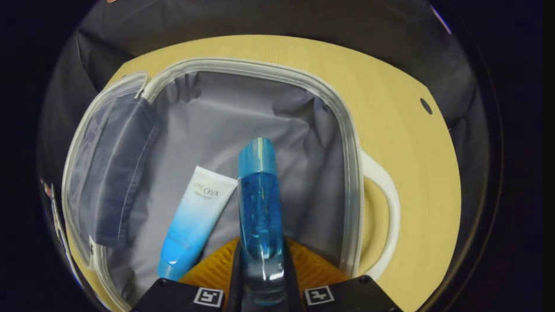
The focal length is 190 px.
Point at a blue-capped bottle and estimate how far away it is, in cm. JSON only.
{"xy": [262, 241], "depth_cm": 13.3}
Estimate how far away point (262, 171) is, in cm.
15.1
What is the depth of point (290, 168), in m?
0.21
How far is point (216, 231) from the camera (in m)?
0.18
